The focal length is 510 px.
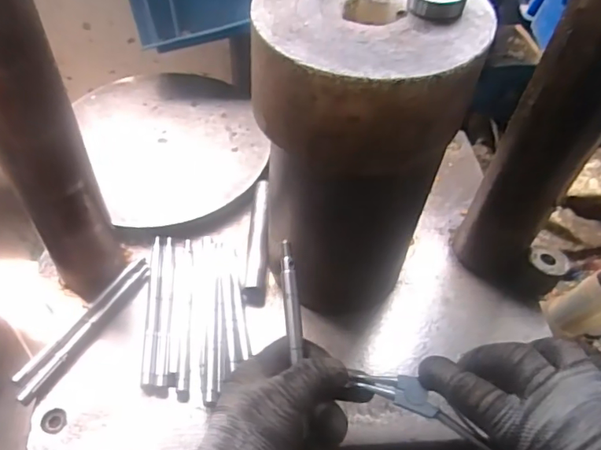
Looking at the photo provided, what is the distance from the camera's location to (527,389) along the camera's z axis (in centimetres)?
30.0

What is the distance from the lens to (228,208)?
0.538 m

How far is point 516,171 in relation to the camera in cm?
44.0

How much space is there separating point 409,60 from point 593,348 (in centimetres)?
43.0

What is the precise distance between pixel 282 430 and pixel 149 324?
20.5 cm

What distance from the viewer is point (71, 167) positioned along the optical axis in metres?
0.384

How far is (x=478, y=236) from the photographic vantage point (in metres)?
0.495

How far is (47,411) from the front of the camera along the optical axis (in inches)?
15.56

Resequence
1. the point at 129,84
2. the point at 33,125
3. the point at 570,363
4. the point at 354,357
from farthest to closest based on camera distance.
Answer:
the point at 129,84
the point at 354,357
the point at 33,125
the point at 570,363

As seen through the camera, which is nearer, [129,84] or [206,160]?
[206,160]

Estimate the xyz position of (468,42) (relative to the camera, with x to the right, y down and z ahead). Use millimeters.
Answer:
(93, -101, 311)

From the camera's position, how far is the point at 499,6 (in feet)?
2.498

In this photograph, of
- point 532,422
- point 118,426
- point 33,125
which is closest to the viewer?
point 532,422

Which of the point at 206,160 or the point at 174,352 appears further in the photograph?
the point at 206,160

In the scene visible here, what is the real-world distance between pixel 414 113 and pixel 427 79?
20mm

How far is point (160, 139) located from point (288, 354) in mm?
340

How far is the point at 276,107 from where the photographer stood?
32.9cm

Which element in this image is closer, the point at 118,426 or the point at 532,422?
the point at 532,422

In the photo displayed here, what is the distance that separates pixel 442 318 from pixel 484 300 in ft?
0.148

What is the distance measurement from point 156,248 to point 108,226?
2.51 inches

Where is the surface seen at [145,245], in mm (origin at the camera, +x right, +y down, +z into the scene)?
(-161, 21, 511)

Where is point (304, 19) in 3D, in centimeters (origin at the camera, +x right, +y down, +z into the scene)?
(0.1, -12.3, 32.3)

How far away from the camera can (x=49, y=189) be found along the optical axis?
1.234 feet
